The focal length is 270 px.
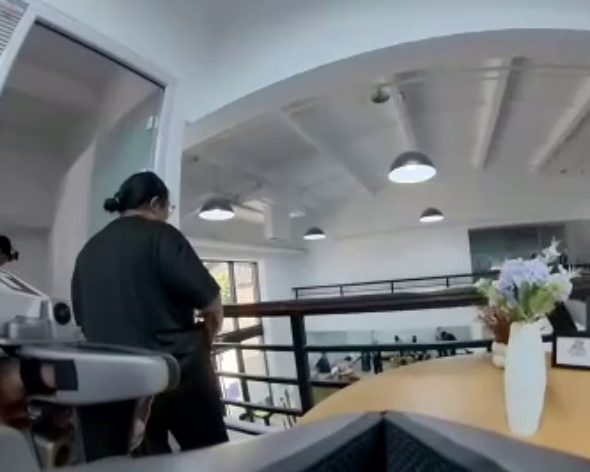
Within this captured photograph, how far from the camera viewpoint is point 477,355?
0.67m

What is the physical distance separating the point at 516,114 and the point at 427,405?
452.1 centimetres

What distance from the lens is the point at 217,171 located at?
4.67 metres

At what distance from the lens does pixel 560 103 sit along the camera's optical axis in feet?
7.97

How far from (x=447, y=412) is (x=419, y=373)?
0.25 metres

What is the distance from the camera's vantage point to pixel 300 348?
110.7 cm

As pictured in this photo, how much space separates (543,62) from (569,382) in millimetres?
3636

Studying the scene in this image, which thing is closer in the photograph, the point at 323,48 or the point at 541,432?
the point at 541,432

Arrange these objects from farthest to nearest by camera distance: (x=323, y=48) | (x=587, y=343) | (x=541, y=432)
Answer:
(x=323, y=48) > (x=587, y=343) > (x=541, y=432)

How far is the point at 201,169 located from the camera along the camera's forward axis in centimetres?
449.5

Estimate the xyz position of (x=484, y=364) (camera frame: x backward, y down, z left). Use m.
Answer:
(-0.582, 0.375, -0.541)

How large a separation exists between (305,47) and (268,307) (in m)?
1.29

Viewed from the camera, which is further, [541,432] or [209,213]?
[209,213]

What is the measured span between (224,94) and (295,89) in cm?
41.7

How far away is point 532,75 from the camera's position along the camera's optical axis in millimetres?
2256

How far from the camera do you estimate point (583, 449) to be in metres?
0.15

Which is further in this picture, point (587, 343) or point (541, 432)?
point (587, 343)

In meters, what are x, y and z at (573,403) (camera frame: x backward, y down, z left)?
(-0.256, 0.314, -0.512)

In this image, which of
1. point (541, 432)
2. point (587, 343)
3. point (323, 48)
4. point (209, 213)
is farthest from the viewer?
point (209, 213)

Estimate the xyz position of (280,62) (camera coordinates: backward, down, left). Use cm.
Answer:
(-133.4, -88.4, 11.6)

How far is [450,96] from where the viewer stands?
121.24 inches

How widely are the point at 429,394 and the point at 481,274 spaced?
5413 millimetres

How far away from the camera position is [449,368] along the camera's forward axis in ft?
2.06
